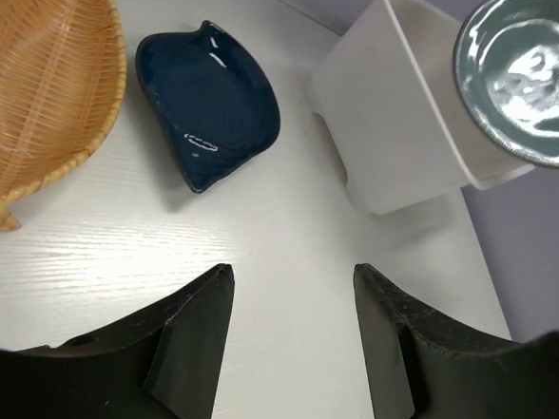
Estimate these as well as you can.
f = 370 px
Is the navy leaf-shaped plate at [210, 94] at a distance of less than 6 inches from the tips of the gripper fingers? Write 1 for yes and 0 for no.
0
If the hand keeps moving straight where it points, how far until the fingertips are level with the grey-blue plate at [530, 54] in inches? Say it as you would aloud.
twelve inches
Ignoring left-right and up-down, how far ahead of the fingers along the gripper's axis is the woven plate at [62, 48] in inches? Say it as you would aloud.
nine inches
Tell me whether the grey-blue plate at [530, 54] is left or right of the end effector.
right
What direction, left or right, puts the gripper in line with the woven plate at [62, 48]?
left
